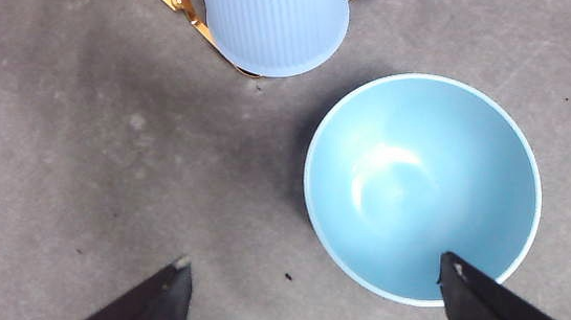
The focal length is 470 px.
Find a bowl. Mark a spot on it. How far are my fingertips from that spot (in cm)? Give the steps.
Where the fingertips would meet: pixel (320, 269), depth ≈ 12.3 cm
Bowl: pixel (421, 169), depth ≈ 30.3 cm
Ahead = object depth − fingertip depth = 30.3 − 12.3 = 18.0 cm
Right of the fingertips ≈ 6.6 cm
Down from the fingertips ≈ -2.0 cm
Distance = √(ahead² + right² + down²) = √(18.0² + 6.6² + (-2.0)²) = 19.3 cm
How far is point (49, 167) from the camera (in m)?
0.30
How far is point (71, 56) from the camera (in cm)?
32.5
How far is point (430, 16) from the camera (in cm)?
34.0
